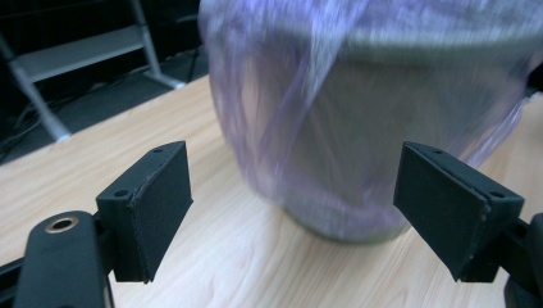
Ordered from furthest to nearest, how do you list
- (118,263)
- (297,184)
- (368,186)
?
(297,184), (368,186), (118,263)

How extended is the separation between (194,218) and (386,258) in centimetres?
19.4

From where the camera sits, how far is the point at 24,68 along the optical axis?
1482mm

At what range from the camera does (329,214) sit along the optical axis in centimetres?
24.8

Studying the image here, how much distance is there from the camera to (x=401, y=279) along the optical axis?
0.784 feet

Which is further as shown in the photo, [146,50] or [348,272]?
[146,50]

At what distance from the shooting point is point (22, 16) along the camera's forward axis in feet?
4.85

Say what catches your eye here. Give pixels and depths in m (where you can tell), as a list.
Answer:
- bin [346,159]: 0.197 m
- blurred purple film [256,109]

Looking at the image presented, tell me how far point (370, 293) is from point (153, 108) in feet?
1.40

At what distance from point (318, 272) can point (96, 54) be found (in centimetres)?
200.6

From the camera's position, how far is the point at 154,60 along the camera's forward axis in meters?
1.98

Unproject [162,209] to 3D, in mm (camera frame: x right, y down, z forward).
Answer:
(-32, 16, 80)

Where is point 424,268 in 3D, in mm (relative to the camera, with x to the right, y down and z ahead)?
(136, 102, 245)

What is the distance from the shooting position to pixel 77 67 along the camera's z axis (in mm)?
1667

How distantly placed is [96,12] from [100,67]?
0.37 m

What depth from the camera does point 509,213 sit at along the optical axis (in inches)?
2.58

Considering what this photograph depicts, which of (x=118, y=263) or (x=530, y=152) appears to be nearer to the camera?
(x=118, y=263)

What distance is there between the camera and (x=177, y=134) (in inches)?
16.40
